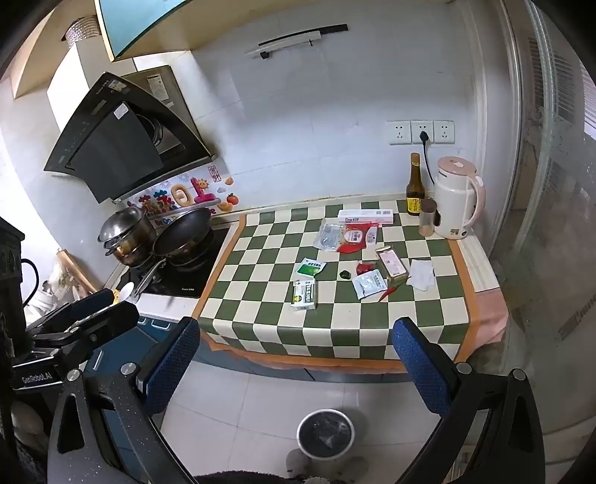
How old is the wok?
Can't tell from the photo
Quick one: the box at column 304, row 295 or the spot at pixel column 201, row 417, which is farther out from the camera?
the spot at pixel column 201, row 417
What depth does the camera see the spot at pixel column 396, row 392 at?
It's roughly 99.3 centimetres from the lens.
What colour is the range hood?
The range hood is black.
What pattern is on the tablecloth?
Green and white checks
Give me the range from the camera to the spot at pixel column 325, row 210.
Looks like 93.7 centimetres.
